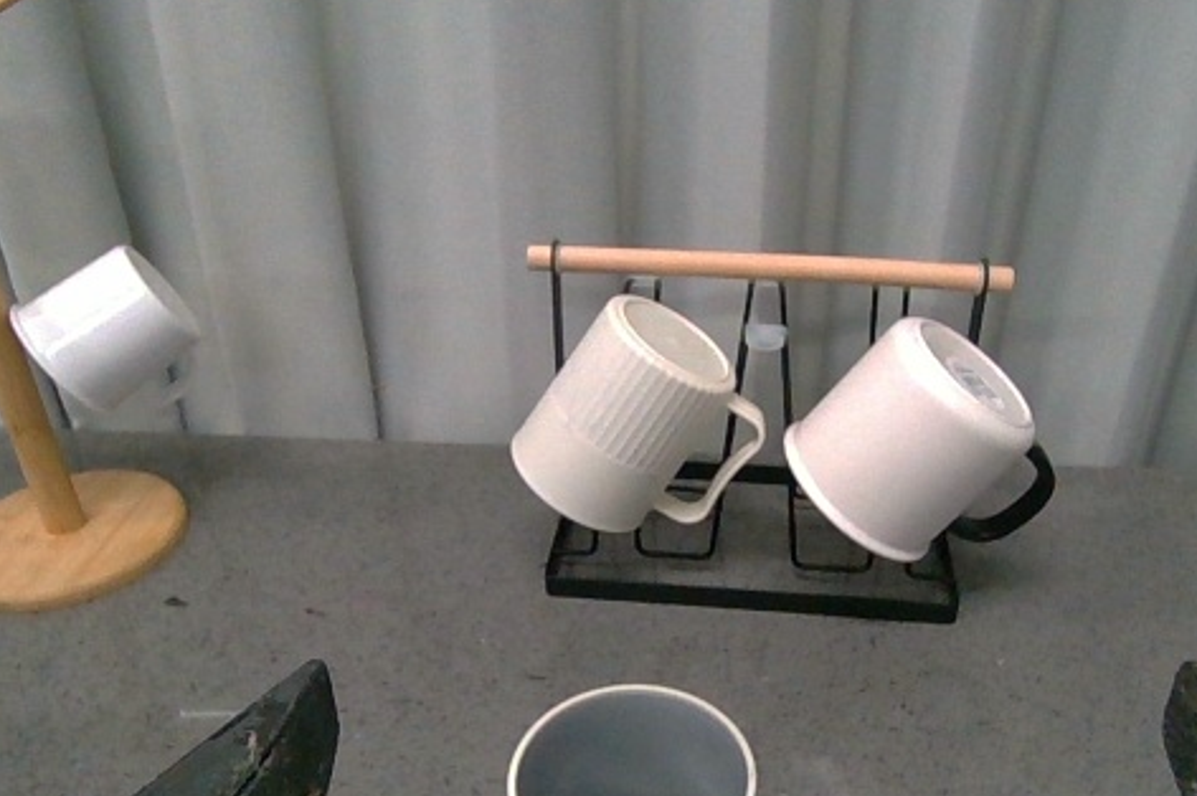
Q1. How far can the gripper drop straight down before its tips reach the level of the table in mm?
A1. The drop is 284 mm.

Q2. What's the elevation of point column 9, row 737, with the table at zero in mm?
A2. It's 0 mm up.

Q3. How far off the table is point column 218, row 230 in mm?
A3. Its height is 157 mm.

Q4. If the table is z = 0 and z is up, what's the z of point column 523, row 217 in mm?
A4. Its height is 166 mm.

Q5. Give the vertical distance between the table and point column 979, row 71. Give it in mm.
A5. It's 252 mm up.

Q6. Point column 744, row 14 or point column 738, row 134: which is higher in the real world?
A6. It's point column 744, row 14.

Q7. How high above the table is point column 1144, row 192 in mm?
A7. It's 184 mm up.

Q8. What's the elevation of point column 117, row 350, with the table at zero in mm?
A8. It's 131 mm up.

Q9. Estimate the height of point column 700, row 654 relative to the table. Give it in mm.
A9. Its height is 0 mm.

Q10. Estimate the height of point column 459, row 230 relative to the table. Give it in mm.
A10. It's 154 mm up.

